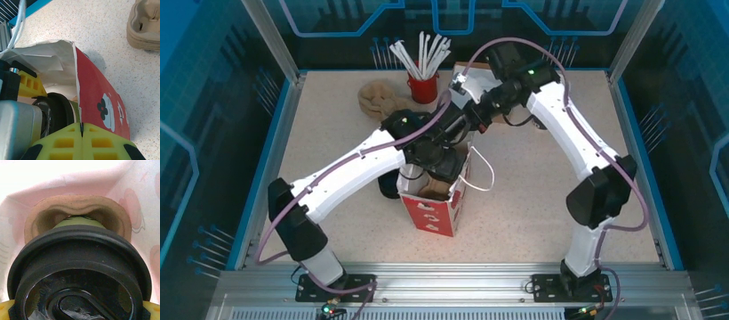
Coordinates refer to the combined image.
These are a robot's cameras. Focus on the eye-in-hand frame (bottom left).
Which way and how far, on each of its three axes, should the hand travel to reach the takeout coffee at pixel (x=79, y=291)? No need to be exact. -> Travel 1 millimeter to the right, 22 millimeters up and 10 millimeters back.
